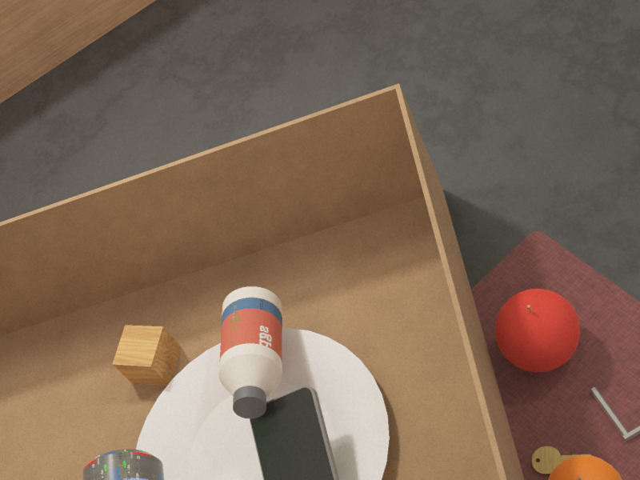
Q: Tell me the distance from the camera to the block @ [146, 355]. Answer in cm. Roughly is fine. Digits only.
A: 112
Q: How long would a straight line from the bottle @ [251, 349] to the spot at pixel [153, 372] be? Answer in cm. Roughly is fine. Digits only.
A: 14
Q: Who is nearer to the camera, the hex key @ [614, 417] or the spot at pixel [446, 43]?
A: hex key @ [614, 417]
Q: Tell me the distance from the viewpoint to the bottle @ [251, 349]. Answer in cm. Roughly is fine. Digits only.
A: 103
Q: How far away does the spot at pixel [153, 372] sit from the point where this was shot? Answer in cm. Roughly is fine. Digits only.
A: 112
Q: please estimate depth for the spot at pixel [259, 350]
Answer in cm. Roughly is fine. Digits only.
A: 103
